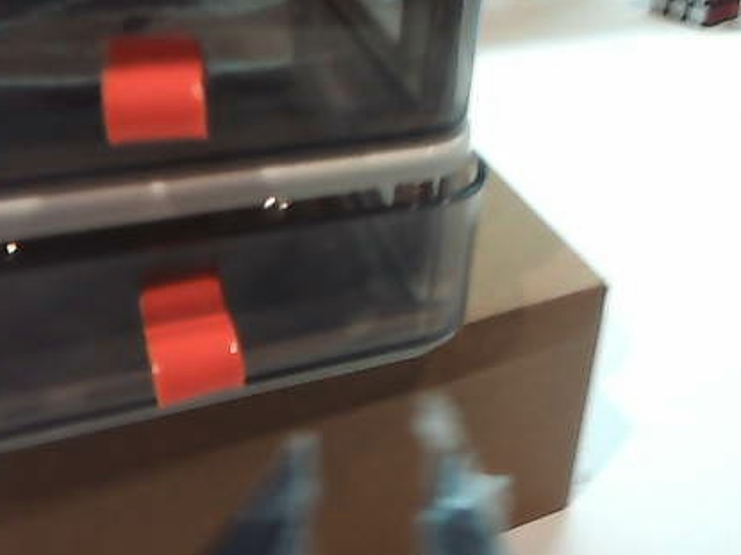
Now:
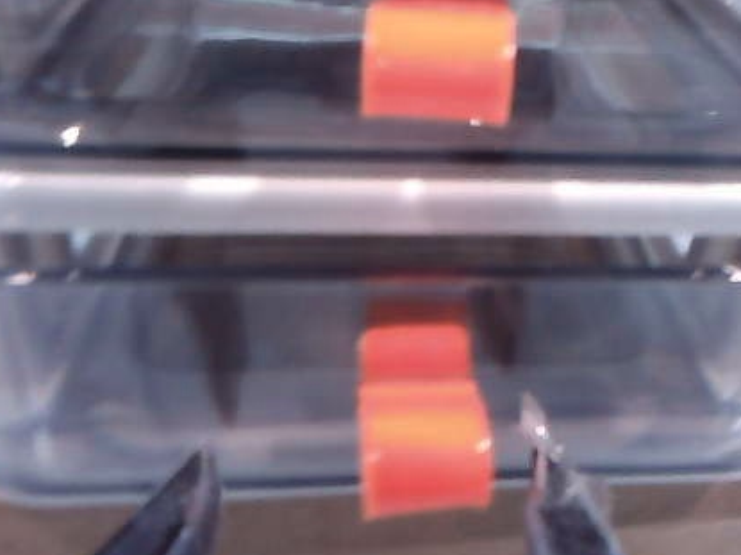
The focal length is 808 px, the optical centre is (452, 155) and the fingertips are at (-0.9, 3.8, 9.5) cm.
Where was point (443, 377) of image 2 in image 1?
[203, 313]
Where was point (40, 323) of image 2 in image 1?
out of view
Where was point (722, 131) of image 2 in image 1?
[376, 117]
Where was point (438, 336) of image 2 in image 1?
[197, 287]
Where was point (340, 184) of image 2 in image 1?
[102, 192]
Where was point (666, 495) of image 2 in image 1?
[393, 372]
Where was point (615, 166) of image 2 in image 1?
[304, 151]
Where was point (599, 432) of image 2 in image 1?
[335, 337]
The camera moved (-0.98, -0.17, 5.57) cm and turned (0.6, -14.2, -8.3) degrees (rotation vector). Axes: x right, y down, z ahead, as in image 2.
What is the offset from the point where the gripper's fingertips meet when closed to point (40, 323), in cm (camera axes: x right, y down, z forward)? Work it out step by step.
Match in image 1: out of view, so can't triangulate
Depth by eye ~ 11.9 cm
Right of the camera = (x - centre x) * depth / focal length = (40 - 452) * 11.9 / 808 = -6.1 cm
Down from the camera = (y - centre y) * depth / focal length = (323 - 155) * 11.9 / 808 = 2.5 cm
From the fingertips = (right, down, depth) - fingertips = (-6.1, 2.5, 11.9) - (-0.9, 3.8, 9.5) = (-5.2, -1.3, 2.4) cm
Between the fingers? no
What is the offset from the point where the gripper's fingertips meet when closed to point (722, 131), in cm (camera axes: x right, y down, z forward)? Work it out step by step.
Match in image 1: (376, 117)
Lens distortion: small
Without the rotation = (376, 117) rotated by (-0.6, 14.2, 8.3) degrees = (583, 129)
Parallax in x = 583 - 722 = -139 px
Pixels from centre = 583 - 452 = 131 px
Depth = (focal length * move right - pixels from centre * move ahead) / parallax = (808 * (-0.98) - 131 * 5.57) / (-139) = (-791.84 - 729.67) / (-139) = -1521.51 / (-139) = 10.9 cm
Right of the camera = (x - centre x) * depth / focal length = (722 - 452) * 10.9 / 808 = 3.6 cm
Down from the camera = (y - centre y) * depth / focal length = (131 - 155) * 10.9 / 808 = -0.3 cm
From the fingertips = (right, down, depth) - fingertips = (3.6, -0.3, 10.9) - (-0.9, 3.8, 9.5) = (4.5, -4.1, 1.4) cm
Between the fingers? no
